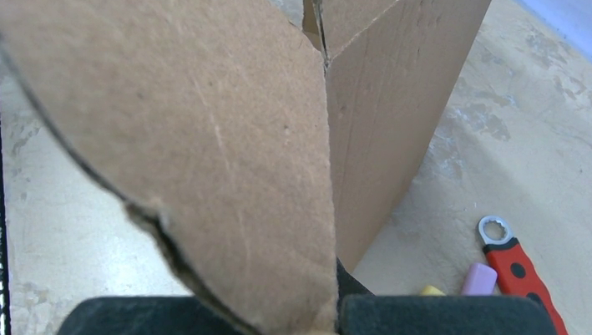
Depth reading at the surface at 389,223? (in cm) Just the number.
34.9
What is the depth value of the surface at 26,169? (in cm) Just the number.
41.1
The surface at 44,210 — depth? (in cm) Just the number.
38.2
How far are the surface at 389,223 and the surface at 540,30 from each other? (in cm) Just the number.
37.9
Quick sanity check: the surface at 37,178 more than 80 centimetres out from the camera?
No
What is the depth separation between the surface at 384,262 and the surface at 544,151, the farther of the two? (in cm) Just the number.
5.3
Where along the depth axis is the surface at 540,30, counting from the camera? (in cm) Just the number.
48.6
